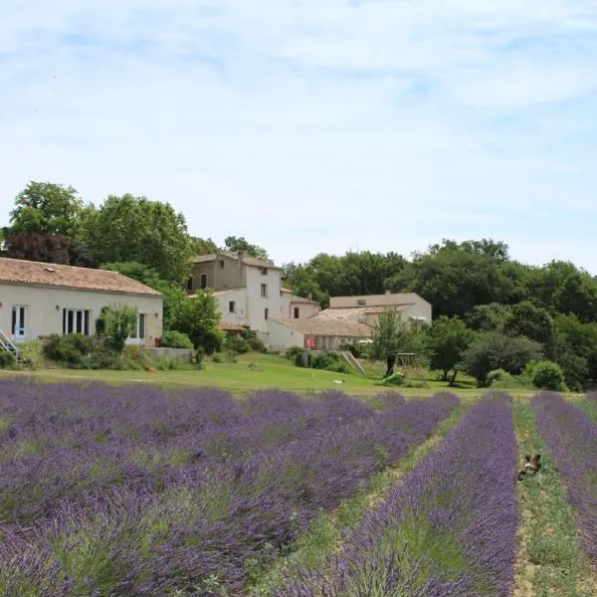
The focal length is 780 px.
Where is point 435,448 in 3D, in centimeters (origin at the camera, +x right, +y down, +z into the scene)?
(209, 229, 1187)

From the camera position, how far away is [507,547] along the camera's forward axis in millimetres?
5461

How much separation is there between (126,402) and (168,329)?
1110 inches

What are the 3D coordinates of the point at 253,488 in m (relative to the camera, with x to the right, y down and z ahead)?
(-0.38, 1.58, 6.49)

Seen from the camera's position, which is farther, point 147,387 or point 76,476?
point 147,387

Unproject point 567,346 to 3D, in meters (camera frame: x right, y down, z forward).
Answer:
(18.25, 3.27, 52.66)

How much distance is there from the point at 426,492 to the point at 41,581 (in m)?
3.55

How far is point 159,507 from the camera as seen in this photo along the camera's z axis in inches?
211

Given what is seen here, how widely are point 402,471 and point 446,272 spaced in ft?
220

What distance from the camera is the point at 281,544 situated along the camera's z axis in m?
6.16

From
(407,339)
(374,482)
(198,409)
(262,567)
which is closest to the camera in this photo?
(262,567)

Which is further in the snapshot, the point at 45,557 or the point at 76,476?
the point at 76,476

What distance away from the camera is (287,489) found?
7.03 m

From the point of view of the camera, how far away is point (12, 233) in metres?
55.3

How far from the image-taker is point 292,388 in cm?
2533

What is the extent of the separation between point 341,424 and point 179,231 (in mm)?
41488

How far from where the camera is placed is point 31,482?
19.7ft

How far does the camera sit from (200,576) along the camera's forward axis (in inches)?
193

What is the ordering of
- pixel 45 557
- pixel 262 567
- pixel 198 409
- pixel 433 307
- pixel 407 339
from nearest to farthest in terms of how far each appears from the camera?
1. pixel 45 557
2. pixel 262 567
3. pixel 198 409
4. pixel 407 339
5. pixel 433 307

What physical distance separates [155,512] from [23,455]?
2.84 m

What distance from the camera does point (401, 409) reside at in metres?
16.0

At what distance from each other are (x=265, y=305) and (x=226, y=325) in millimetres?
6089
